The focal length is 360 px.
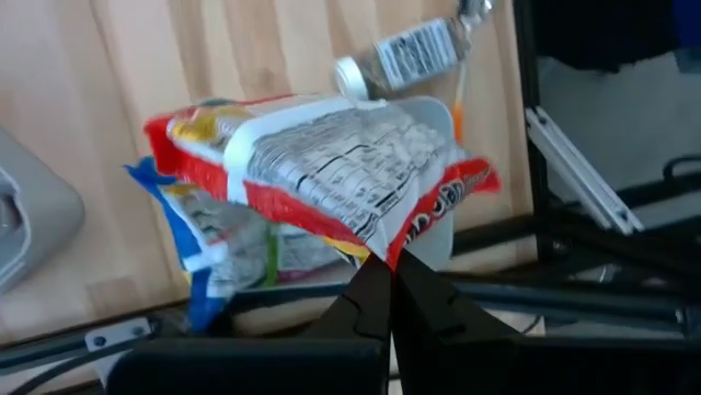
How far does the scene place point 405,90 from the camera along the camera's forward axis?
1.117 ft

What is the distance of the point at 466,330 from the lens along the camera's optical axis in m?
0.060

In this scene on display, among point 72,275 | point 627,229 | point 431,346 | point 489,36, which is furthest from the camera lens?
point 489,36

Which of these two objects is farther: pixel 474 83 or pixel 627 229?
pixel 474 83

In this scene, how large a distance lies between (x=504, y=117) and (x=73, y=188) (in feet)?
1.329

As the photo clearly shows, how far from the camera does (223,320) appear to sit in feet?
1.003

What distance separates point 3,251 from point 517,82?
46.2cm

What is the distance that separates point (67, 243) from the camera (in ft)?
0.980

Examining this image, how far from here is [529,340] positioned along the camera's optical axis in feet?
0.118

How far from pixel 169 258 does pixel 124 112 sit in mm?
132

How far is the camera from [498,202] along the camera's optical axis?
37.7 cm

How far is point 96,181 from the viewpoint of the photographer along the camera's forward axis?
0.300 meters

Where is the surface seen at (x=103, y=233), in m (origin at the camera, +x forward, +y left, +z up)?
(0.307, 0.219, -0.028)

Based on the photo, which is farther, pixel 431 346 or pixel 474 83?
pixel 474 83

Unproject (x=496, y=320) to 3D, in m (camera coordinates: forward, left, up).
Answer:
(0.064, -0.026, -0.022)

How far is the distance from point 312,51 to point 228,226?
185 millimetres

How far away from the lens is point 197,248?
209 millimetres

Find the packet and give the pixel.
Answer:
(328, 175)
